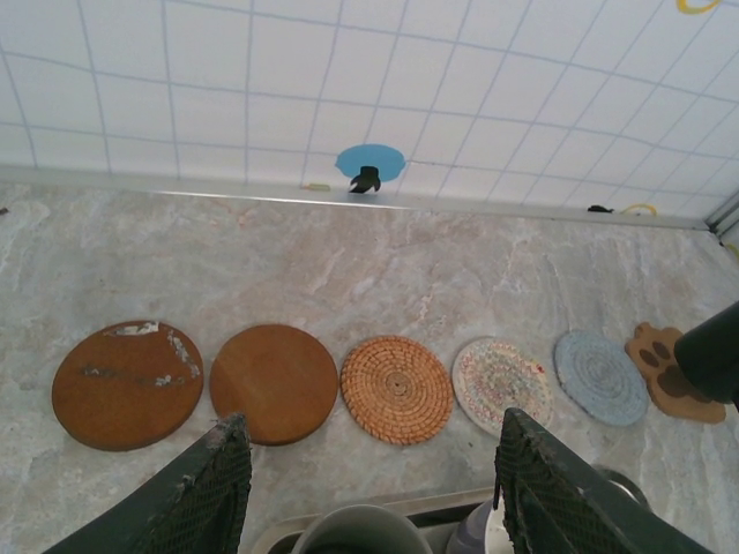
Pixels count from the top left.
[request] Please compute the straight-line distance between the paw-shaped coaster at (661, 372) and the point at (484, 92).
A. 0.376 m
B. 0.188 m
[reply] A
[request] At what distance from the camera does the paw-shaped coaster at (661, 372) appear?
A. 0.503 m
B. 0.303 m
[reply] A
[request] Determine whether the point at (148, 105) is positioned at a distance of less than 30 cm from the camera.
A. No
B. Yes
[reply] A
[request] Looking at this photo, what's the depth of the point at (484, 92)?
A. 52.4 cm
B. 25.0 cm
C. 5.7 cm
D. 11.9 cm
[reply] A
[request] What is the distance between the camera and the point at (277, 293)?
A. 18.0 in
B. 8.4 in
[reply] A
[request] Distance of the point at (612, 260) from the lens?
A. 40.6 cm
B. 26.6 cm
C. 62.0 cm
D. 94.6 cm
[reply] C
